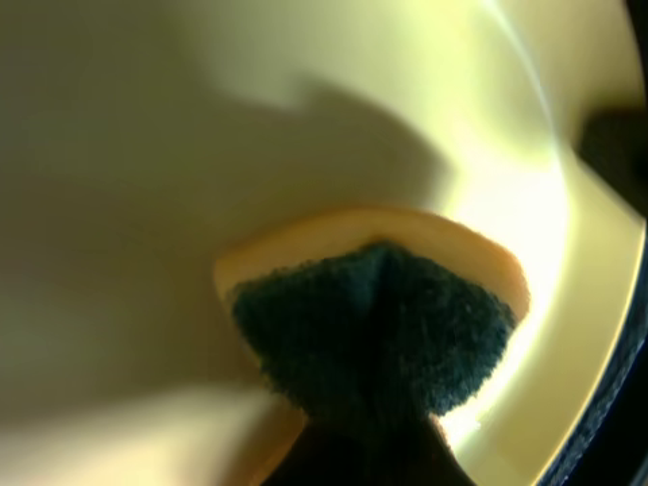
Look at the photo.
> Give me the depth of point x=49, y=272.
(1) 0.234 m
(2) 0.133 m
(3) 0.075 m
3
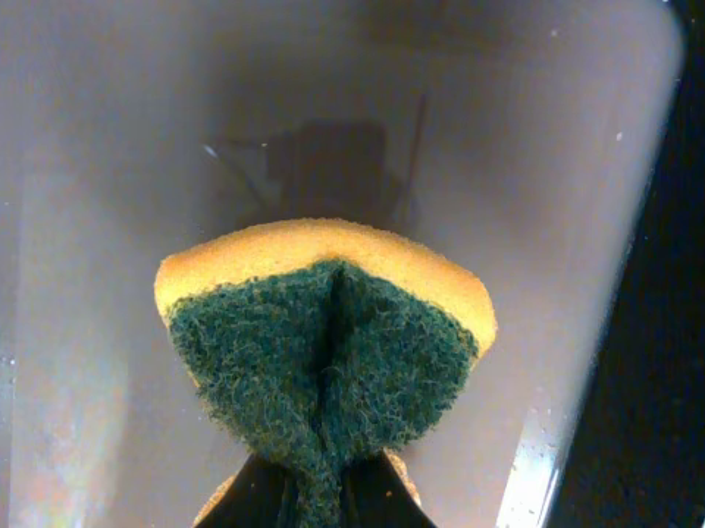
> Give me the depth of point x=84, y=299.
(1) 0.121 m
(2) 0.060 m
1
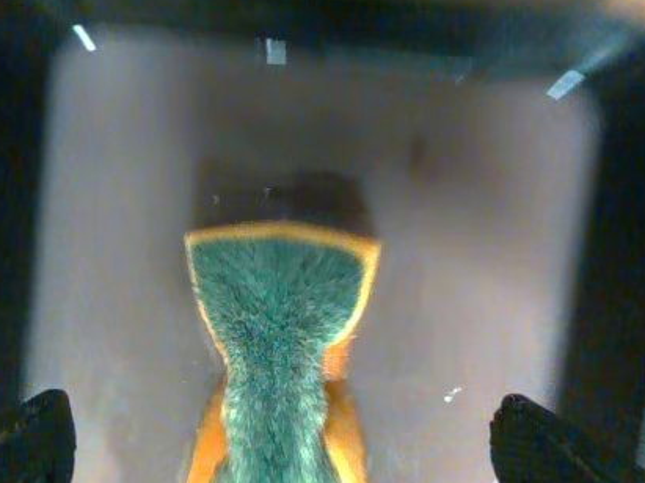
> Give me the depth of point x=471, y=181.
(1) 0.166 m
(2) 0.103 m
1
